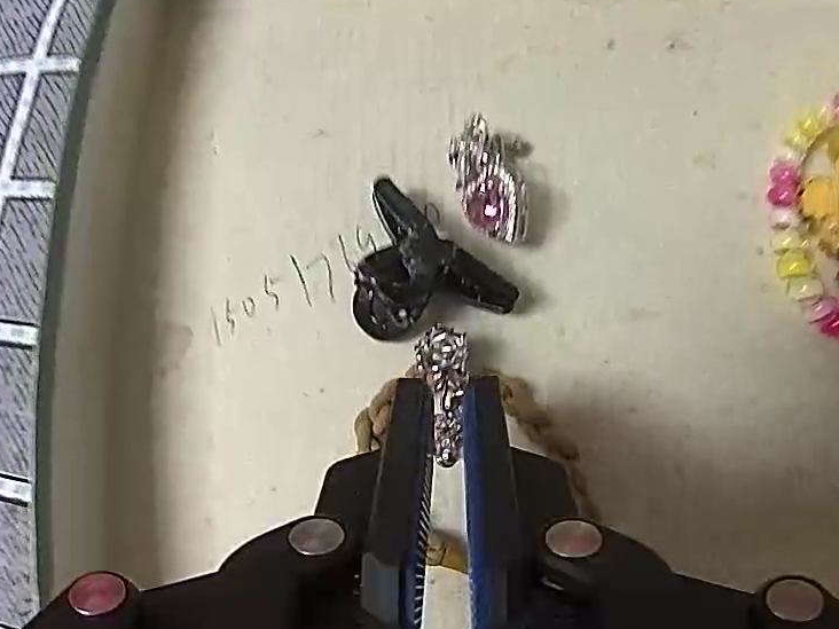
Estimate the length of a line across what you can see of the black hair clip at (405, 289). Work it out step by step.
Actual span ~ 3.0 cm
Edges: (367, 334), (450, 239)
Apparent span = sqrt((450 - 367)**2 + (334 - 239)**2) = 126 px
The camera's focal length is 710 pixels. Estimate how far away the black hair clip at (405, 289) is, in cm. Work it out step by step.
Distance = focal length * actual span / apparent span = 710 * 3.0 / 126 = 16.9 cm
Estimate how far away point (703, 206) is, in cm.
18.1
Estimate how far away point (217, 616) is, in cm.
6.3
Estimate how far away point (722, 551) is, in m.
0.150
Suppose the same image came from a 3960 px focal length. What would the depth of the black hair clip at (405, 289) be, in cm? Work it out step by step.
Distance = focal length * actual span / apparent span = 3960 * 3.0 / 126 = 94.3 cm
